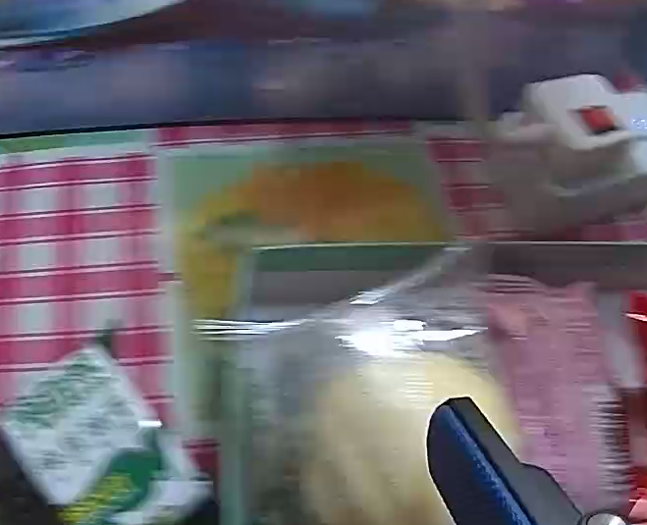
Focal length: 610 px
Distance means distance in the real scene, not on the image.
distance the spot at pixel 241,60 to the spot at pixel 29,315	13.4 cm.
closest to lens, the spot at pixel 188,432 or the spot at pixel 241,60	The spot at pixel 188,432.
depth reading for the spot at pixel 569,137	22.3 cm.
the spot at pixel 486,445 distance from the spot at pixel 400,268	11.9 cm.
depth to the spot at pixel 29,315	20.1 cm.
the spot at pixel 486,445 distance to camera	9.8 cm.
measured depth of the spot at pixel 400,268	21.4 cm.
